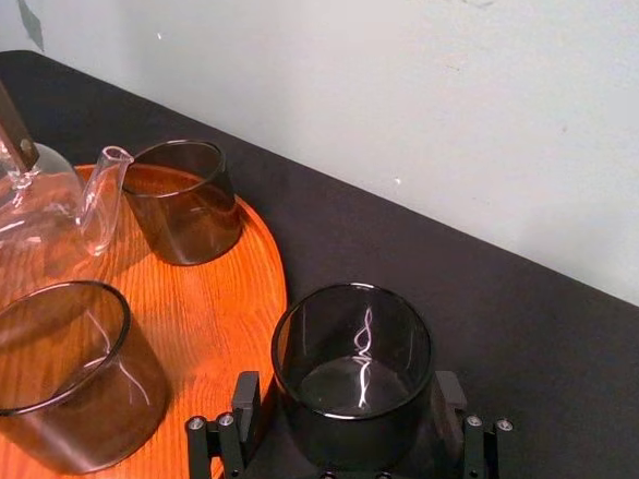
Of point (x=137, y=418) and point (x=520, y=266), which one is farther from the camera?
1) point (x=520, y=266)
2) point (x=137, y=418)
1) point (x=520, y=266)

Would you say point (x=214, y=256) is behind point (x=374, y=311), depth-wise, from the camera's view?
1) No
2) Yes
2) Yes

From this vantage point, how far off is point (x=101, y=450)?
1) 45 cm
2) 19 cm
3) 12 cm
4) 29 cm
2) 19 cm

How far apart are point (x=101, y=450) and point (x=214, y=256) in real space, point to point?
1) 14 cm
2) 24 cm
3) 41 cm
1) 14 cm

How far is point (x=324, y=421) from where the picture was taken?
1) 31 cm
2) 16 cm
3) 59 cm
2) 16 cm

What distance separates point (x=370, y=292) from the camera?
1) 21 cm
2) 40 cm
1) 21 cm

